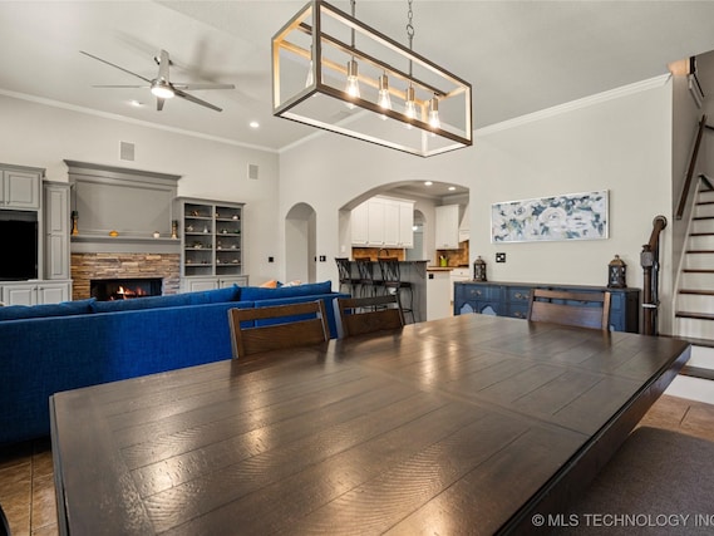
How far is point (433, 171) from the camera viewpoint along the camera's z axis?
499 cm

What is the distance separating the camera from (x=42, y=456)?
7.19ft

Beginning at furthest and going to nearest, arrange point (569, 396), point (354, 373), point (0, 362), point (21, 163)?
point (21, 163)
point (0, 362)
point (354, 373)
point (569, 396)

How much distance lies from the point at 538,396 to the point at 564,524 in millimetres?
312

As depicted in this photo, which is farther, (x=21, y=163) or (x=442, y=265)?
(x=442, y=265)

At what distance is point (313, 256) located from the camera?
26.8ft

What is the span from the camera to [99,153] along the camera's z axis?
224 inches

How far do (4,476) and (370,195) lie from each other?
16.3ft

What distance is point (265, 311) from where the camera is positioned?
64.3 inches

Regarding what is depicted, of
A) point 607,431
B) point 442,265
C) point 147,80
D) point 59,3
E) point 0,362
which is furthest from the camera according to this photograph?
point 442,265

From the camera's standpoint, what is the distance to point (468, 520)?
1.89 feet

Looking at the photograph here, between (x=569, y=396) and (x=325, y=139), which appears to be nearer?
(x=569, y=396)

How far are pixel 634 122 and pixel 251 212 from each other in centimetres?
593

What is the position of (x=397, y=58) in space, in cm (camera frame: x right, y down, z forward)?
(33, -170, 303)

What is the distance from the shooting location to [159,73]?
377 centimetres

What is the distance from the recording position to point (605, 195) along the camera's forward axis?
145 inches

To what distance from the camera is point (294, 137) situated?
6787 millimetres

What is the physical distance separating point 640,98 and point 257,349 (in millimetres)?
4105

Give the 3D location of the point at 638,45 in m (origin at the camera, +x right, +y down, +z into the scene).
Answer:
(2.20, -1.74, 2.91)

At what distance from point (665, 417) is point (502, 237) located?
7.72ft

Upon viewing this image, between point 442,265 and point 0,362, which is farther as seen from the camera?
point 442,265

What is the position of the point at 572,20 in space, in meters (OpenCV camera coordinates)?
(1.54, -1.76, 2.65)

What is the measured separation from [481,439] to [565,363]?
2.46ft
